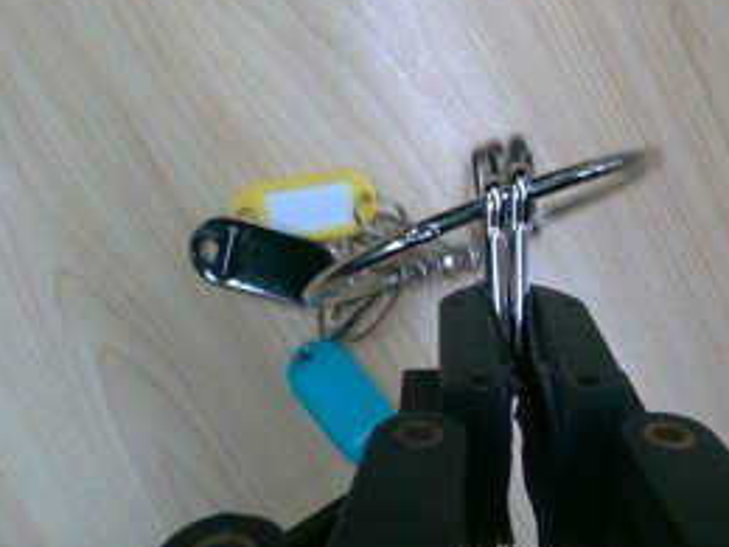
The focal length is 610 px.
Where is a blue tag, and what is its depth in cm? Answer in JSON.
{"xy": [337, 391], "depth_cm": 19.5}
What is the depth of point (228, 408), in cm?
19.7
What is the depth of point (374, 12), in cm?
19.9
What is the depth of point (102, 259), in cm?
19.2
